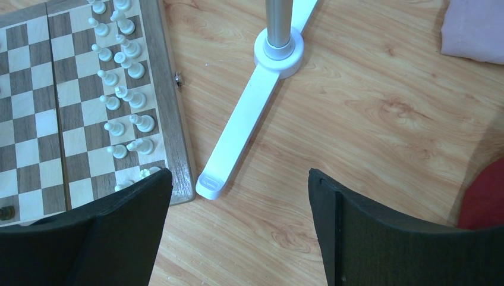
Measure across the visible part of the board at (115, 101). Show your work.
Real span ≈ 16.3 cm
Edge pixels: (50, 106), (181, 98)
Span in the image = √((181 - 50)² + (106 - 98)²) = 131 px
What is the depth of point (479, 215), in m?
0.26
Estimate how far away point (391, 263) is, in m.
0.06
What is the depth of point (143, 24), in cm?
31.3
